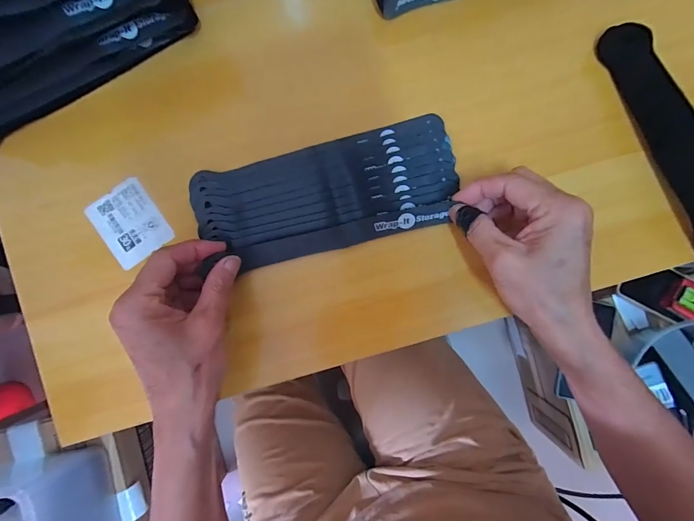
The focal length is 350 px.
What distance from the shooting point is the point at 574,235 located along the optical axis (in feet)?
0.68

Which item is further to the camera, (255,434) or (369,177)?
(255,434)

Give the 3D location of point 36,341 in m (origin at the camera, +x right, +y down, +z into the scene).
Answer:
(-0.246, 0.064, 0.280)

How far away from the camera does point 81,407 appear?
0.994ft

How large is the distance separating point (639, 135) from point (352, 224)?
0.754ft

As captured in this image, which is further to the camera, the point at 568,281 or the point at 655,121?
the point at 655,121

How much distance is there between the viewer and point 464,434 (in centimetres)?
37.8

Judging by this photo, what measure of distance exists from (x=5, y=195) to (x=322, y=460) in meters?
0.40

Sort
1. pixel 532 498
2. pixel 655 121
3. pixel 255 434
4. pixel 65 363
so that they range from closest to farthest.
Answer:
1. pixel 655 121
2. pixel 65 363
3. pixel 532 498
4. pixel 255 434

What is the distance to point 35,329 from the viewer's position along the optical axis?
0.28 metres

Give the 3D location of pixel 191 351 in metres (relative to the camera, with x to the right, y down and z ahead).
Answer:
(-0.095, 0.055, 0.216)

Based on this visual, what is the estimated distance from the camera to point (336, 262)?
0.904 ft

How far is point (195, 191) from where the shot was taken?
0.890 feet

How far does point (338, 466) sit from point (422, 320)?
0.832 feet

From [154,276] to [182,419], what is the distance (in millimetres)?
88

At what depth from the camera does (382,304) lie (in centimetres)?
27.7

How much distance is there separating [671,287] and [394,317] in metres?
0.57

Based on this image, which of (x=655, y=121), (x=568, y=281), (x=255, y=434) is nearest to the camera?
(x=568, y=281)

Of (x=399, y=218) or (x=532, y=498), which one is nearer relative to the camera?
(x=399, y=218)

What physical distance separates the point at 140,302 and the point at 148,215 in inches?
3.93

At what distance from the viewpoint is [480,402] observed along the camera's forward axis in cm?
39.7

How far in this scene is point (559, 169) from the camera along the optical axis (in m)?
0.27

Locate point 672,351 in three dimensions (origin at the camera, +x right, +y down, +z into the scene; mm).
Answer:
(484, 136, 528)
